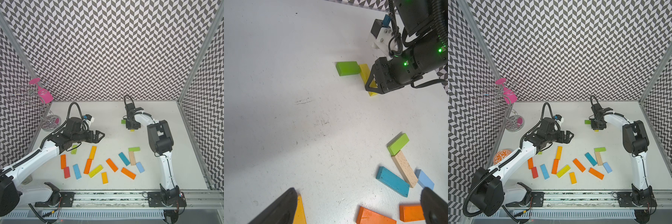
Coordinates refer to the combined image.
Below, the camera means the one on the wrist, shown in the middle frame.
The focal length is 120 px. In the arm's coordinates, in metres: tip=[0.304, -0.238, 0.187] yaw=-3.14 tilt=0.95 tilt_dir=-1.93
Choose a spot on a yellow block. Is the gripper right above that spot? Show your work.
Yellow block: at (365, 72)
Spot straight below the gripper: (313, 181)
Offset right in the picture ≈ 0.108 m
Offset up in the picture ≈ 0.262 m
Picture right, in the arm's axes = (cos(yaw), sin(yaw)) = (cos(-3.14), sin(-3.14)) = (-1.000, -0.002)
Picture up, in the arm's axes = (-sin(yaw), cos(yaw)) = (0.002, -1.000)
Move = offset right * picture right + offset up * picture up = 0.108 * (-1.000, -0.002) + 0.262 * (0.002, -1.000) = (-0.107, -0.262) m
New position = tip + move = (0.304, -0.238) + (-0.107, -0.262) = (0.197, -0.500) m
Length of the move = sqrt((-0.107)^2 + (-0.262)^2) = 0.283 m
Lined up (within 0.02 m)? 0.283 >= 0.02, so no
